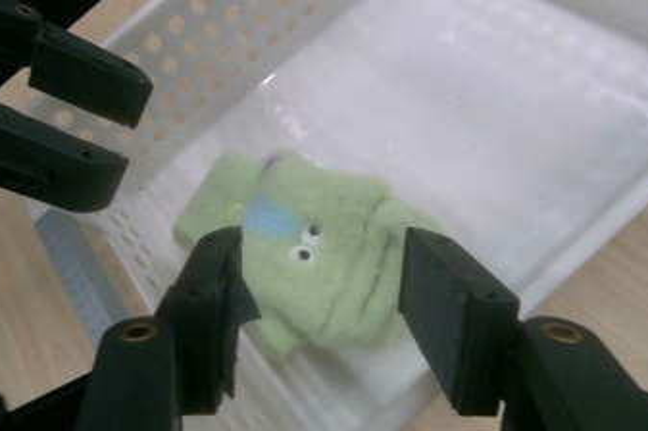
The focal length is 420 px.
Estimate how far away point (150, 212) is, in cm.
25.7
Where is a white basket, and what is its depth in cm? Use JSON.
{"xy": [510, 102], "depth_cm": 21.8}
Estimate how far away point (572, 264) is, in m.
0.11
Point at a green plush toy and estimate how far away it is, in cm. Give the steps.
Position in the image: (322, 218)
Endpoints: (253, 335), (336, 172)
Size in pixels = sqrt((336 - 253)**2 + (335 - 172)**2) = 183 px
True size ~ 8.0 cm
Distance from the camera = focal length * true size / size in pixels = 420 * 8.0 / 183 = 18.4 cm
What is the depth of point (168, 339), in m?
0.07
